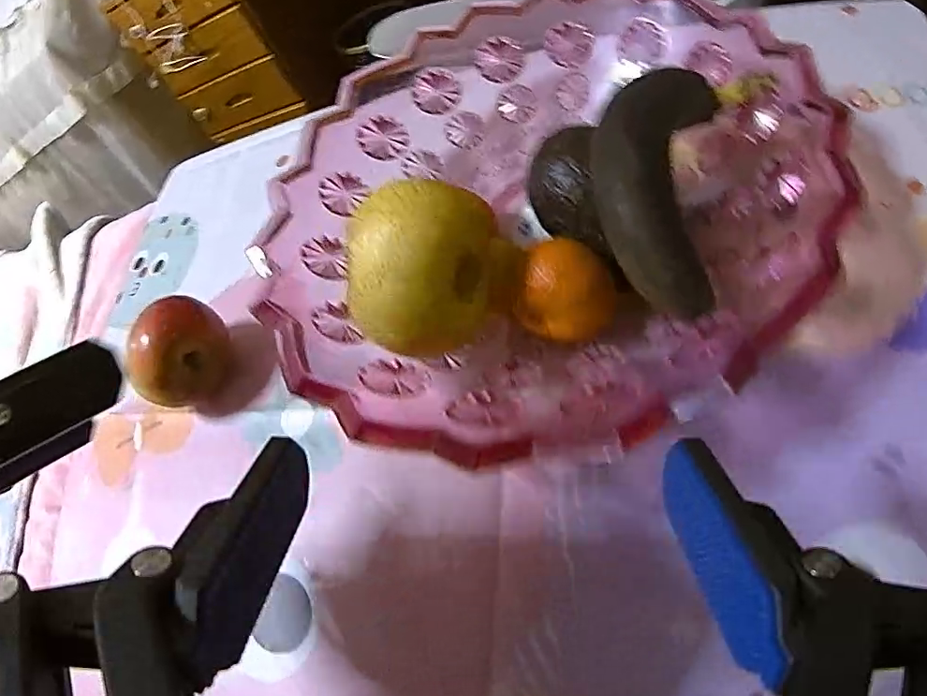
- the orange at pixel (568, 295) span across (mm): 40
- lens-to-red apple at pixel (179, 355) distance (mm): 284
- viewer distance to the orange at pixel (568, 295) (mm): 223
